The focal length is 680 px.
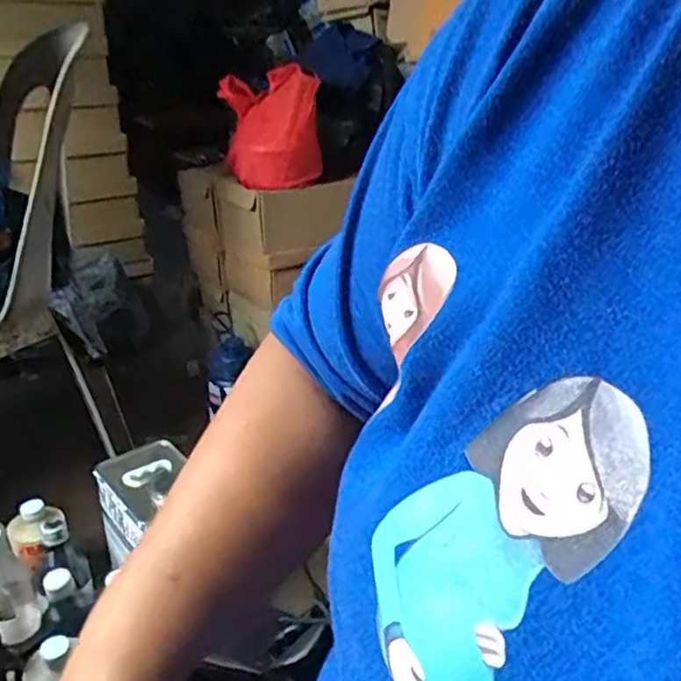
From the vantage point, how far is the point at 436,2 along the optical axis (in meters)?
1.119

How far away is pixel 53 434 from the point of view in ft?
4.794

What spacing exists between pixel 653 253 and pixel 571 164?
1.51 inches

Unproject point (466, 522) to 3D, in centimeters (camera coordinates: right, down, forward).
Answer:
(3.2, 4.7, 17.4)

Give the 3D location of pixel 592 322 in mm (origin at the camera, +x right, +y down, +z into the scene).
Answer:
(64, -5, 172)

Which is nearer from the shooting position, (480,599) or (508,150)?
(480,599)

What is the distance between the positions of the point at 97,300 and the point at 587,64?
1526 millimetres

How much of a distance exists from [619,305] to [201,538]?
212mm

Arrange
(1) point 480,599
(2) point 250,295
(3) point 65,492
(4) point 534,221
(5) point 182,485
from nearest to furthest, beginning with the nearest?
(1) point 480,599, (4) point 534,221, (5) point 182,485, (2) point 250,295, (3) point 65,492

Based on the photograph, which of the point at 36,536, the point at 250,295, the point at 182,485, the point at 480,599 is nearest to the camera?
the point at 480,599

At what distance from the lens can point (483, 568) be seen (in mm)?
167

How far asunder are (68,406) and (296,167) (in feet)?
2.513

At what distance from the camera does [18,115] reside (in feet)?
3.936

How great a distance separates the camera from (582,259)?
18.0 centimetres

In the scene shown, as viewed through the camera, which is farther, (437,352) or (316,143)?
(316,143)

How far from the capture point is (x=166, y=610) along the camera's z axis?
0.929 feet

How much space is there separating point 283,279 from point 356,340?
831 millimetres

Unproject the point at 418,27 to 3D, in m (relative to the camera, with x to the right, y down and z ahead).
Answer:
(0.129, -0.520, 1.125)

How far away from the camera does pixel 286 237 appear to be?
1.116m

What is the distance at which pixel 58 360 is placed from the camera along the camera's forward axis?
146.3cm

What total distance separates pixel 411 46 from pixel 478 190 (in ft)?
3.220

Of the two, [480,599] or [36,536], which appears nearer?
[480,599]

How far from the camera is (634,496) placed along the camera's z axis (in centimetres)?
15.2
